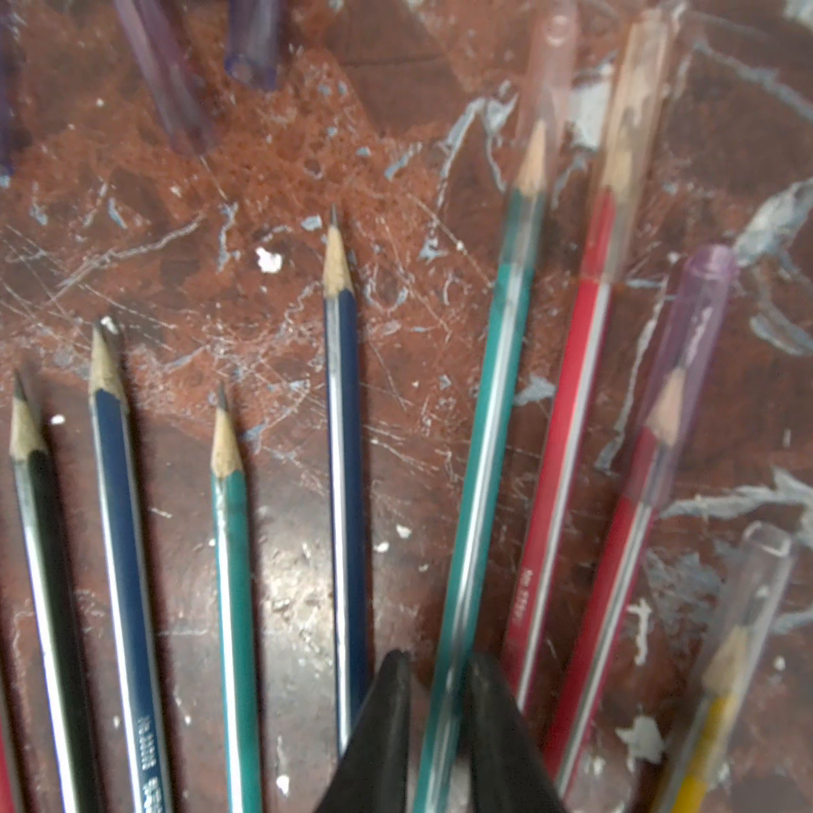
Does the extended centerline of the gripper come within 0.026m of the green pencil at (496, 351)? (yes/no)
no

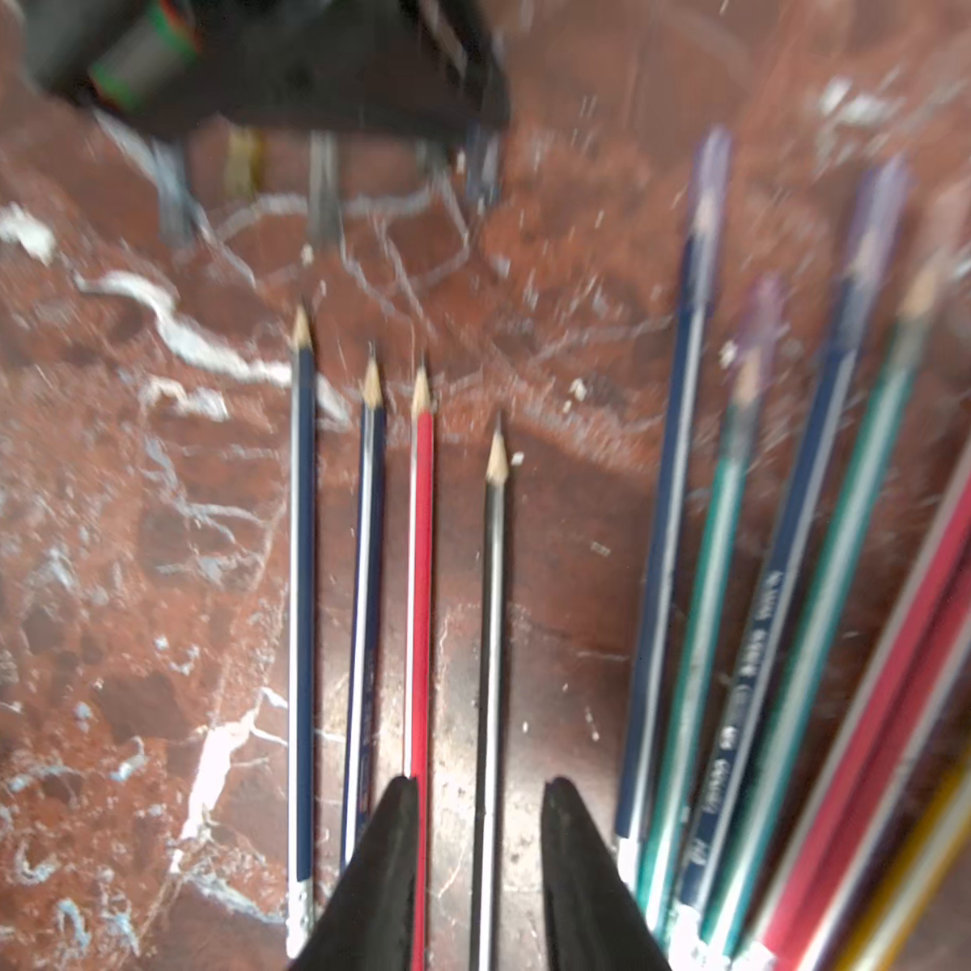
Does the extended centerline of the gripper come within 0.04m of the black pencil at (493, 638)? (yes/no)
yes

